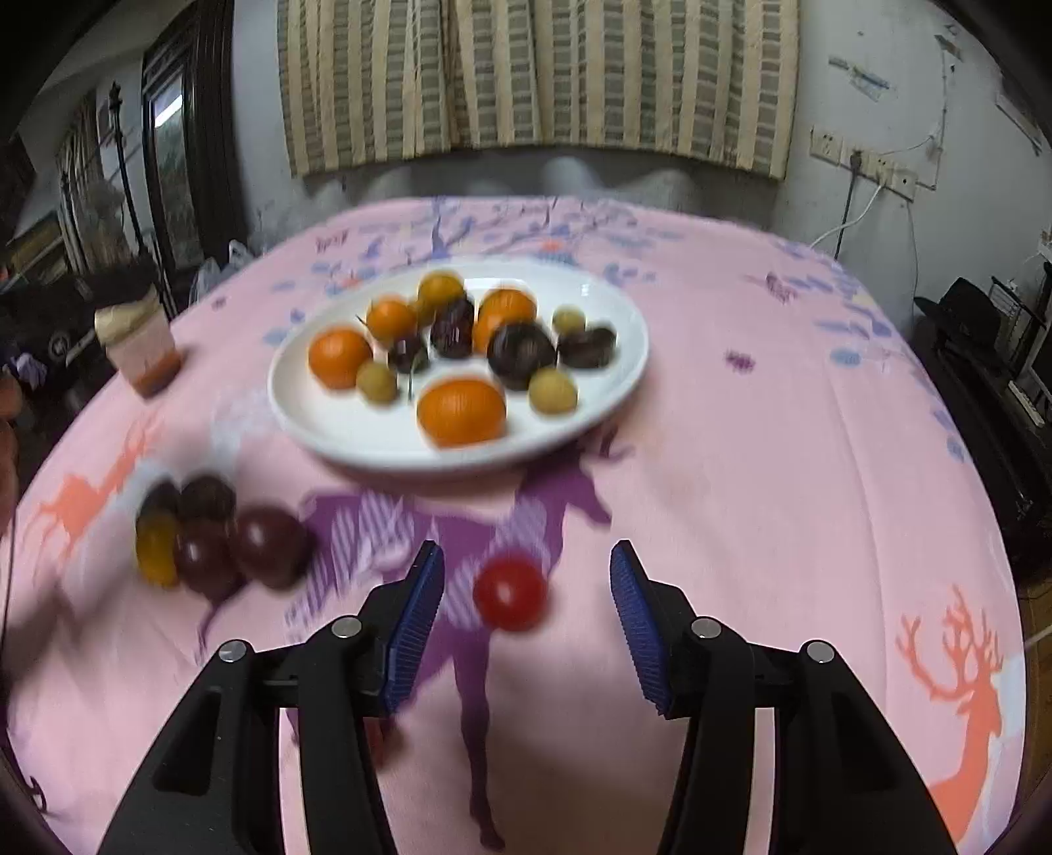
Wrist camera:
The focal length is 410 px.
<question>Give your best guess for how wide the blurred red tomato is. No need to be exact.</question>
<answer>approx. 3 centimeters</answer>
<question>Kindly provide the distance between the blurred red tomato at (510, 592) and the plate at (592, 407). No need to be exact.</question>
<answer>approx. 9 centimeters</answer>
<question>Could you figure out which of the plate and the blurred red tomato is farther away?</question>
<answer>the plate</answer>
